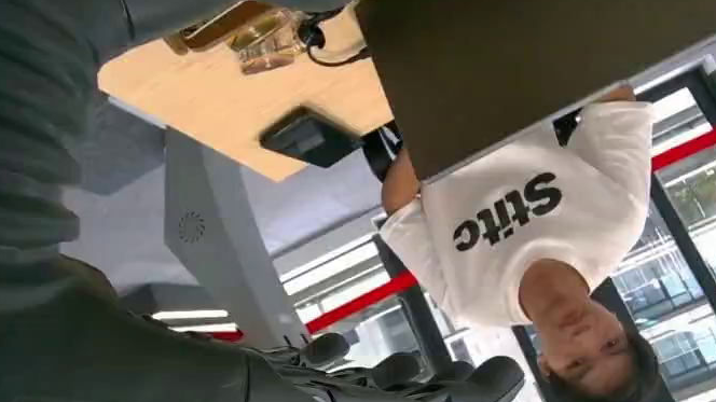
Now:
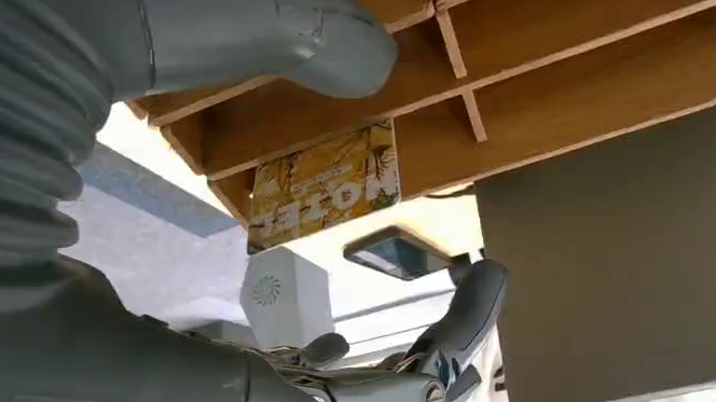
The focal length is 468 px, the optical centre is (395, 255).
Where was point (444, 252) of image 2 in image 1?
[355, 132]
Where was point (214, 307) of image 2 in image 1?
[141, 272]
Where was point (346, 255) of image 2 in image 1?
[262, 143]
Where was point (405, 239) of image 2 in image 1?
[315, 118]
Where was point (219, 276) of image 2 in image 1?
[139, 236]
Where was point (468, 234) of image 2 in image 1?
[374, 110]
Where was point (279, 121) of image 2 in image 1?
out of view
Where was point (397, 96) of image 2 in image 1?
out of view
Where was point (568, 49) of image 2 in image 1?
out of view
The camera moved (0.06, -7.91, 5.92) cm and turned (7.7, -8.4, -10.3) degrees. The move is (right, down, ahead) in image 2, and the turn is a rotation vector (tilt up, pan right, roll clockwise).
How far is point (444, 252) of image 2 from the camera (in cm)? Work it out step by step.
Same point in image 1: (355, 132)
Lens distortion: small
Corrected for the turn = (355, 132) rotated by (-7.7, 8.4, 10.3) degrees = (440, 198)
Shift in y = 198 - 252 = -54 px
Pixels from centre = 198 - 255 = -57 px
Depth = (focal length · move down - pixels from centre · move ahead) / shift = (468 · (-7.91) - (-57) · 5.92) / (-54) = (-3701.88 - (-337.44)) / (-54) = -3364.44 / (-54) = 62.3 cm
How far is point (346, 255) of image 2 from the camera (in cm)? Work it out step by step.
Same point in image 1: (262, 143)
Lens distortion: small
Corrected for the turn = (262, 143) rotated by (-7.7, 8.4, 10.3) degrees = (351, 195)
Shift in y = 195 - 255 = -60 px
Pixels from centre = 195 - 255 = -60 px
Depth = (focal length · move down - pixels from centre · move ahead) / shift = (468 · (-7.91) - (-60) · 5.92) / (-60) = (-3701.88 - (-355.2)) / (-60) = -3346.68 / (-60) = 55.8 cm
